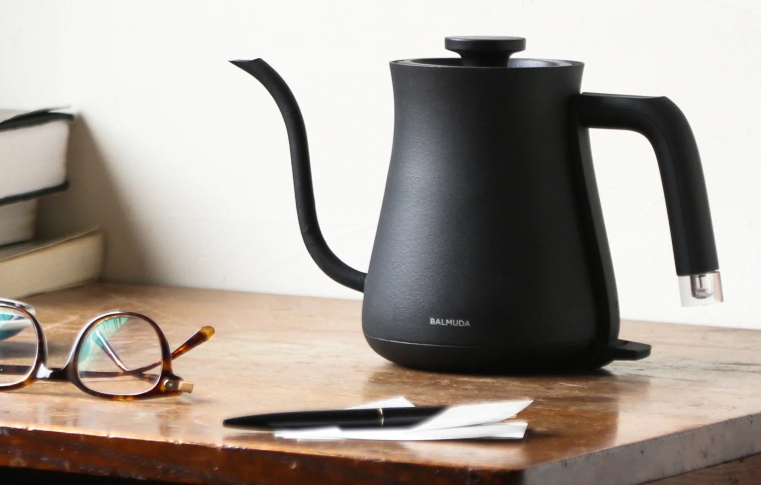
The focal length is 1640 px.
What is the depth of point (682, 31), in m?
1.08
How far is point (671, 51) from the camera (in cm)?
108.3
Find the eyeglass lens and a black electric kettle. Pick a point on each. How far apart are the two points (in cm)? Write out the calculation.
Eyeglass lens: pixel (119, 356), depth ≈ 89.4 cm
Black electric kettle: pixel (502, 215), depth ≈ 88.4 cm
Offset in the image plane ≈ 22.2 cm
Depth offset = 89.4 - 88.4 = 1.0 cm
Total distance = √(offset in the image plane² + depth offset²) = √(22.2² + 1.0²) = 22.2 cm
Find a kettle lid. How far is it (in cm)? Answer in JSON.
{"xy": [484, 54], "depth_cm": 89.5}
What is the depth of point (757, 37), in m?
1.06
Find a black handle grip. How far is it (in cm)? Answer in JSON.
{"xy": [670, 169], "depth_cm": 87.4}
